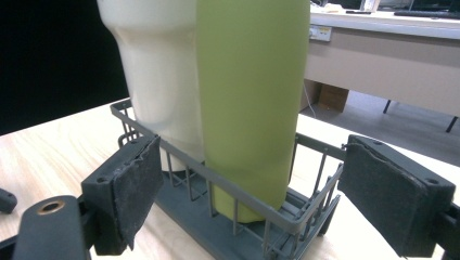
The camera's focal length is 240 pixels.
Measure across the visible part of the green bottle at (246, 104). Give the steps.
True span ≈ 6.3 cm
Endpoints: (201, 104), (298, 104)
Span in pixels = 298 − 201 = 97 px
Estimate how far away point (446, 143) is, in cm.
167.9
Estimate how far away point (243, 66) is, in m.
0.13
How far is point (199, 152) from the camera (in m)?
0.24
